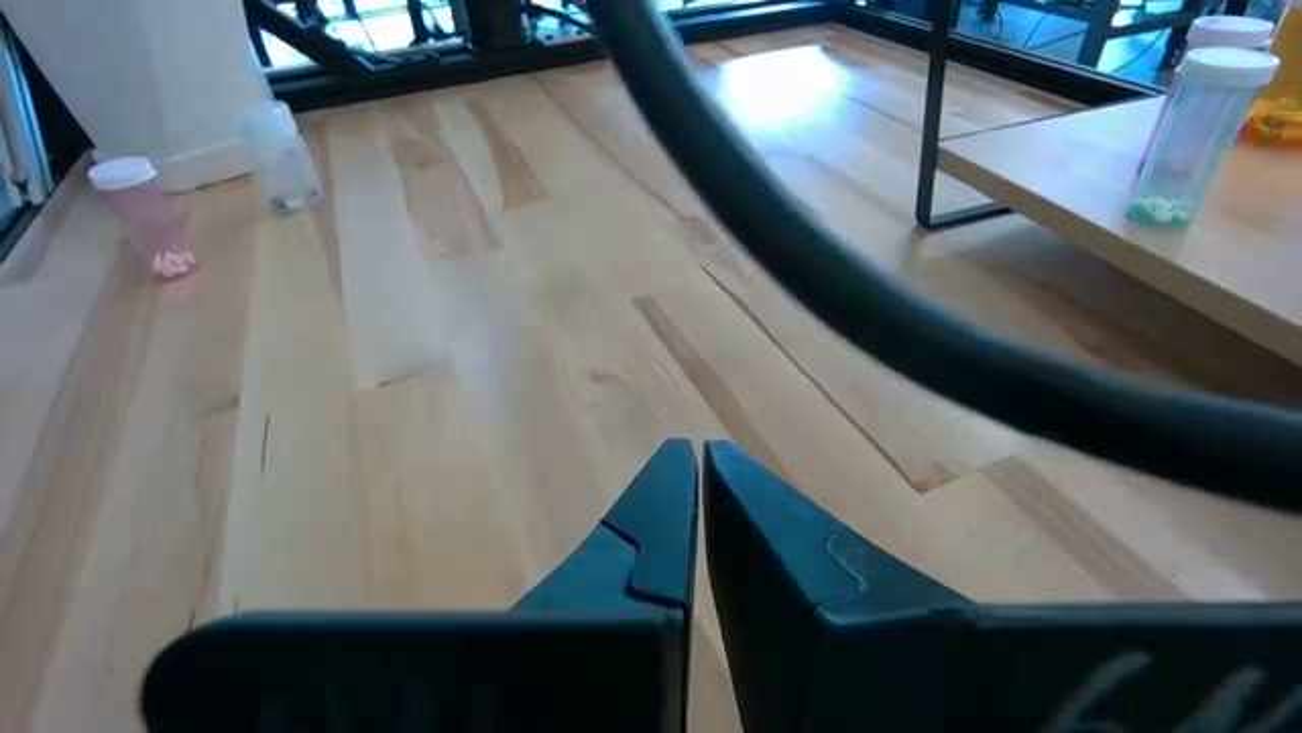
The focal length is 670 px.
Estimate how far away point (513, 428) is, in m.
0.261
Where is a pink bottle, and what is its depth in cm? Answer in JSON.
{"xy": [125, 176], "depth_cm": 33.0}
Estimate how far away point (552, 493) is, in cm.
23.5
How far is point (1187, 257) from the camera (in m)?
0.249
